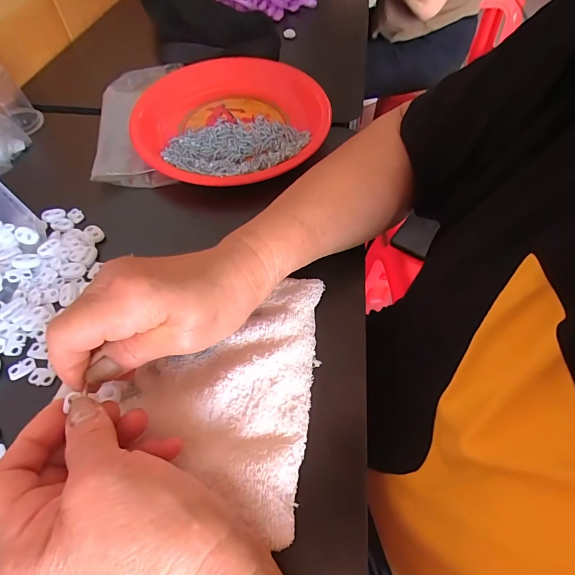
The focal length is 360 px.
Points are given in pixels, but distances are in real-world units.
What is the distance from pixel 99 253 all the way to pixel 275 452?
25.1cm

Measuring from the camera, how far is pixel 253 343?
266 millimetres

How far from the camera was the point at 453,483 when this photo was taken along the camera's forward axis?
20.2cm

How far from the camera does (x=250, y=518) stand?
20.4cm

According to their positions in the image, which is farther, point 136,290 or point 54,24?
point 54,24

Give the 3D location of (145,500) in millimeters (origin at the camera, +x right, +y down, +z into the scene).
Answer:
(-59, 88, 151)

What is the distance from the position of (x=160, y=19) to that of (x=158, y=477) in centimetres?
62.4

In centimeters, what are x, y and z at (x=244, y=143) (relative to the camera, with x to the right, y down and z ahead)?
(-5.0, -16.7, 42.3)

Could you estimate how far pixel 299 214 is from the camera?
0.866 feet

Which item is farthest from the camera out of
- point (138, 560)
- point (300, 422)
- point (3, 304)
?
point (3, 304)

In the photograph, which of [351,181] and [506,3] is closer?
[351,181]

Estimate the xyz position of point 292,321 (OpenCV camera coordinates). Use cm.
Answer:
(0.4, 2.6, 27.0)

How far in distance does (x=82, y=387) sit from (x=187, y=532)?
10.7cm

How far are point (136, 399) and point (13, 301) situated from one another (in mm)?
152

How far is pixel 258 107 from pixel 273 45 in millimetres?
113

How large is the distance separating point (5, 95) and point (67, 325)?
1.459ft

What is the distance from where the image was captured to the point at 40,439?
7.43 inches

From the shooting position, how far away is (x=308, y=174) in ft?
1.027

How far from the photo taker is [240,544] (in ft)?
0.521

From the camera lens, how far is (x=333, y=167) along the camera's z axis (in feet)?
1.032

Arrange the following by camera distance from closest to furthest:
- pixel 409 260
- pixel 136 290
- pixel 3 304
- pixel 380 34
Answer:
pixel 136 290 → pixel 3 304 → pixel 409 260 → pixel 380 34

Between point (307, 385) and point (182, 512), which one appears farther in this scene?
point (307, 385)

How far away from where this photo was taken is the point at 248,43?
0.501m
